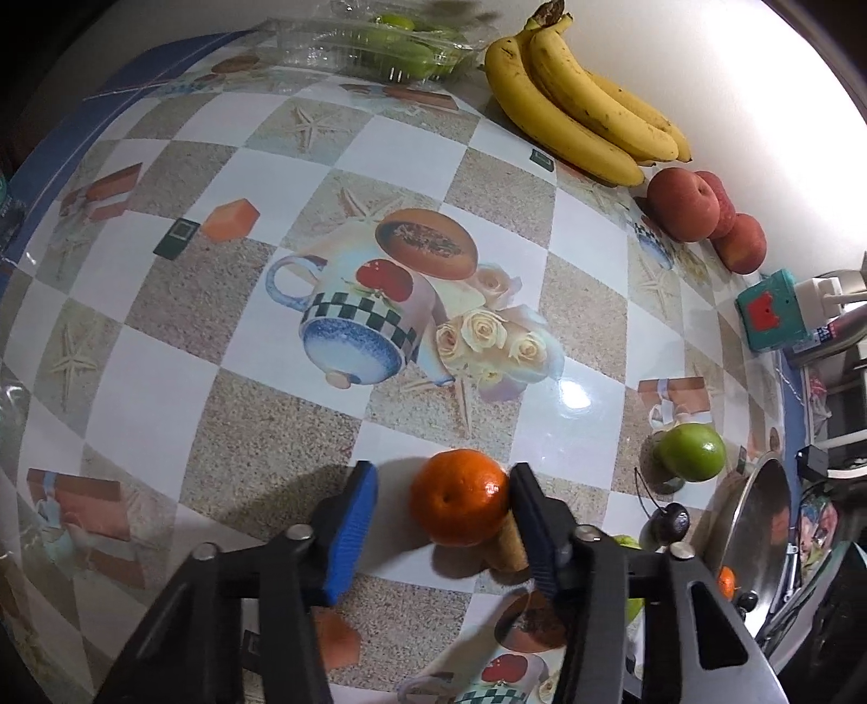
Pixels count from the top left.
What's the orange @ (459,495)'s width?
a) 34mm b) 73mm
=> a
